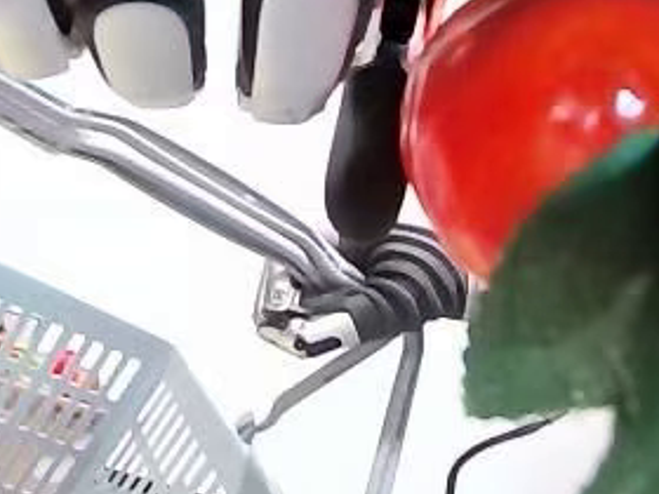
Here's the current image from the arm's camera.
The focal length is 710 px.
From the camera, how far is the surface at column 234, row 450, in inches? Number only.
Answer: 16.9
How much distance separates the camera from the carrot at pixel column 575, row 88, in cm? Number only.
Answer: 9.3
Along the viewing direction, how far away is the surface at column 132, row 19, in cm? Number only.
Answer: 10.2
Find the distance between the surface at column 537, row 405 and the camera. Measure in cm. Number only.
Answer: 9.3
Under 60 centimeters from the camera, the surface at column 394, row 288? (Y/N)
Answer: Y
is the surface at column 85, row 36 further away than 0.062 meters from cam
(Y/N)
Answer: Y
